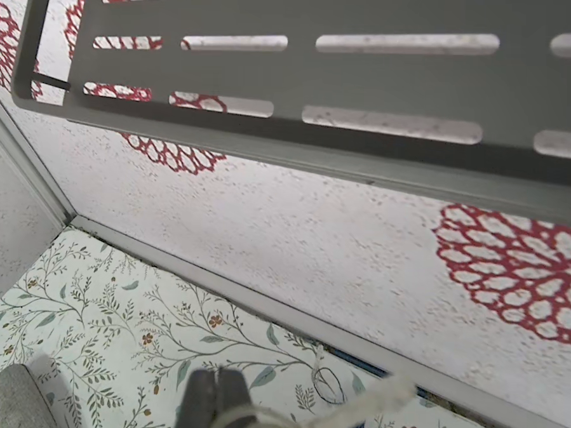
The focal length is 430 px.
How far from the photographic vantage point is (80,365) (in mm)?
556

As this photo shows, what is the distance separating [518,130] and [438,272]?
0.817 feet

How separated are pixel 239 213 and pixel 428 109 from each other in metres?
0.331

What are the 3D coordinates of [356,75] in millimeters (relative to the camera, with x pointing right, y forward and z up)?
(30, 193, 59)

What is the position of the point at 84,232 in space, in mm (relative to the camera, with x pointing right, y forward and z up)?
(-368, 736, -32)

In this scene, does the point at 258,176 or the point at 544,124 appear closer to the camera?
the point at 544,124

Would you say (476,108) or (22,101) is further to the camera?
(22,101)

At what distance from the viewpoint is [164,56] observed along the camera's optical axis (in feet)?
0.814

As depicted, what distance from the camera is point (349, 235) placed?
0.422 meters

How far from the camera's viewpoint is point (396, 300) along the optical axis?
18.04 inches

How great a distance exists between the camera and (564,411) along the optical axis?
440mm

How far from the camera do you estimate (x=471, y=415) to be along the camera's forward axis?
17.86 inches

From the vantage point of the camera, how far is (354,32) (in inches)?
7.63

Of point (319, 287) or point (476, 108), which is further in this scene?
point (319, 287)

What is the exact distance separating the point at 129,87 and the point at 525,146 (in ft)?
0.739

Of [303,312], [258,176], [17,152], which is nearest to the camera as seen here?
[258,176]

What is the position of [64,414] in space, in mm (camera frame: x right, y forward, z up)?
(-273, 517, -227)

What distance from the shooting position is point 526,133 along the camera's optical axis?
0.164 m

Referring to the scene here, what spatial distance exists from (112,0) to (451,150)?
250mm

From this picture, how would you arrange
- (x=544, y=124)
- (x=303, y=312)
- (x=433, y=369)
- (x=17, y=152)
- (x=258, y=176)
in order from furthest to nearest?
(x=17, y=152) > (x=303, y=312) > (x=433, y=369) > (x=258, y=176) > (x=544, y=124)

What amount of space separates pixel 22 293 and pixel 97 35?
538mm

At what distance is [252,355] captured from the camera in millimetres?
519

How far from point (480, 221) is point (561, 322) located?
102 mm
